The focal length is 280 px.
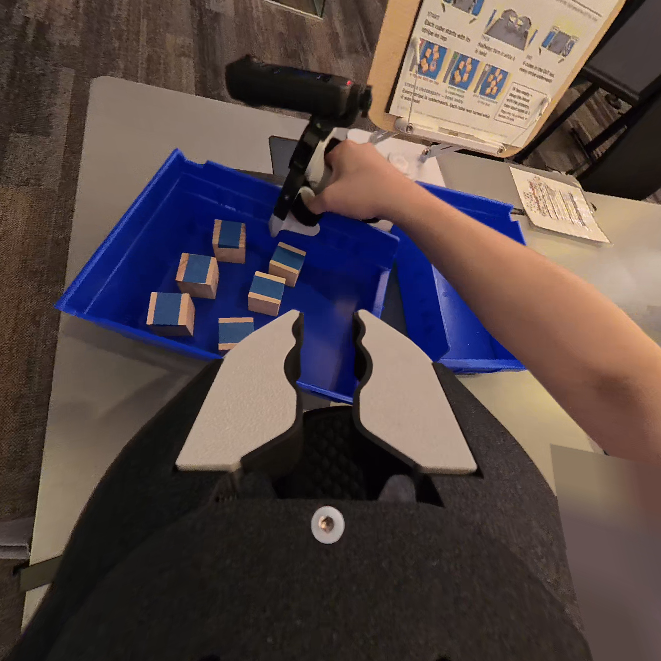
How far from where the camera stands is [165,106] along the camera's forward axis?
18.22 inches

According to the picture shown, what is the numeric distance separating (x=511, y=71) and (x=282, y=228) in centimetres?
42.1

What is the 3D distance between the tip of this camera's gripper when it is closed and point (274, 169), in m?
0.46

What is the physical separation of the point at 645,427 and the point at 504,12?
0.51m

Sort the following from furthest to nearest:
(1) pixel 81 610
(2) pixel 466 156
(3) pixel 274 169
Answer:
(2) pixel 466 156, (3) pixel 274 169, (1) pixel 81 610

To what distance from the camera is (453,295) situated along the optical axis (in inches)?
20.71

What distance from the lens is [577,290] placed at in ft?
0.70

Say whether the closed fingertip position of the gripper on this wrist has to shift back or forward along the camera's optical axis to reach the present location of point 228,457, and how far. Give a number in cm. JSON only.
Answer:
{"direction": "back", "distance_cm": 8.0}

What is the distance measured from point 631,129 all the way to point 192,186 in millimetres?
1482

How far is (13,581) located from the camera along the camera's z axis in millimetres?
717

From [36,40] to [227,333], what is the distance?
2.07m

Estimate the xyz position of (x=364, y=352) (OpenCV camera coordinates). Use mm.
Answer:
(12, 8, 99)

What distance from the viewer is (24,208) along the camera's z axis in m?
1.02

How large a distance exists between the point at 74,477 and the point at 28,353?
3.064 ft

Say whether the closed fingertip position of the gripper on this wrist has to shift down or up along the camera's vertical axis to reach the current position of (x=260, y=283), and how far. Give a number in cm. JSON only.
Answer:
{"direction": "up", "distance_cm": 5.1}

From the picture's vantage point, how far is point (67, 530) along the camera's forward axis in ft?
0.87

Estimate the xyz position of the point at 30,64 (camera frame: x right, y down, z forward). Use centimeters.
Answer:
(-132.8, -117.9, 122.9)

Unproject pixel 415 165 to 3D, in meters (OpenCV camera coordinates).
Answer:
(0.187, -0.365, 0.613)

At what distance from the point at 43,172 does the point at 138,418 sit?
1.39 meters

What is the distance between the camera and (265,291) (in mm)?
345

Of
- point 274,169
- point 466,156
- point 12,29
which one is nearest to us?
point 274,169

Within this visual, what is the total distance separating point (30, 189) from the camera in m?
1.05

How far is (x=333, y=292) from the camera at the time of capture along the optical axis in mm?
412

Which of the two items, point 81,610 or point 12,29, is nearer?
point 81,610

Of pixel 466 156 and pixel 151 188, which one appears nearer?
pixel 151 188

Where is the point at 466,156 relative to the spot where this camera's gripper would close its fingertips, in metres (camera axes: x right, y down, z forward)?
(0.348, -0.436, 0.565)

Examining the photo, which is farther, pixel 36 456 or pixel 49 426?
pixel 36 456
